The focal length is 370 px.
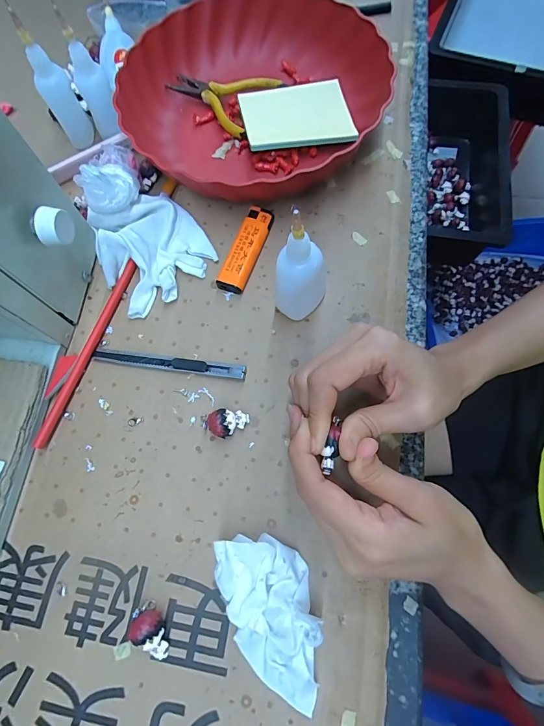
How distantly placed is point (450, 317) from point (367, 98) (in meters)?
0.866

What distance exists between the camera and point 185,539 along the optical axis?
0.252 m

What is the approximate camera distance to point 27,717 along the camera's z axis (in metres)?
0.225

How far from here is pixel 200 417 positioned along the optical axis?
0.913 feet

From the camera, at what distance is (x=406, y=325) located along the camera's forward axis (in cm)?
30.5

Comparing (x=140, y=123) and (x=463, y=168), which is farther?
(x=463, y=168)

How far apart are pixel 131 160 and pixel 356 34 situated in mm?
249

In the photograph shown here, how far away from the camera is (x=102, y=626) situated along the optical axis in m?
0.240

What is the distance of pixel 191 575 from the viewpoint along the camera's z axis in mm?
245

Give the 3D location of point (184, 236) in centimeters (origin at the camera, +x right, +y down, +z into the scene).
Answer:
(-7.8, -11.2, 32.8)

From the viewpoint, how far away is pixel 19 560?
255 millimetres

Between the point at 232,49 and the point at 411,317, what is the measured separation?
0.360 meters

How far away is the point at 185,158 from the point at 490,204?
1.712 ft

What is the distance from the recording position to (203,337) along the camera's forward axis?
30.1 cm

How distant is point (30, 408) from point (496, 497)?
1.357 feet

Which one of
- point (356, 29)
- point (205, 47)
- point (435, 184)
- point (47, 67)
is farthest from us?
point (435, 184)

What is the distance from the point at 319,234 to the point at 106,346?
0.205 m

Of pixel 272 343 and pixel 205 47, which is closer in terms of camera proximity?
pixel 272 343

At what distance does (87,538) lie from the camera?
25.7cm

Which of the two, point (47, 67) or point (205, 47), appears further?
point (205, 47)

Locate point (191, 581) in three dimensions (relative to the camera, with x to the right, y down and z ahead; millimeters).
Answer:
(-53, 145, 244)

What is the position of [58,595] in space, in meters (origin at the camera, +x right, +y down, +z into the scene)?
(-0.143, 0.155, 0.246)

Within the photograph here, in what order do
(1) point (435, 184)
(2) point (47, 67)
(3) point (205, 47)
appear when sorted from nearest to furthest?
1. (2) point (47, 67)
2. (3) point (205, 47)
3. (1) point (435, 184)
